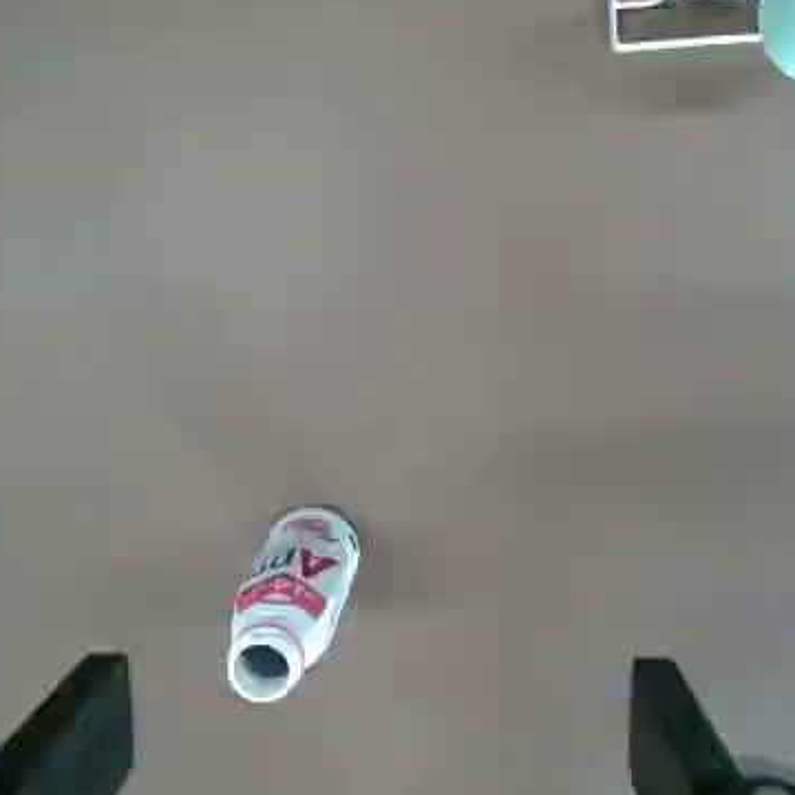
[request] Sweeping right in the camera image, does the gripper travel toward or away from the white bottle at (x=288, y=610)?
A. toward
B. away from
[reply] B
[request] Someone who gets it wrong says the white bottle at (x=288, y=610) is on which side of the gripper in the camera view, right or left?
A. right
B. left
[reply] A
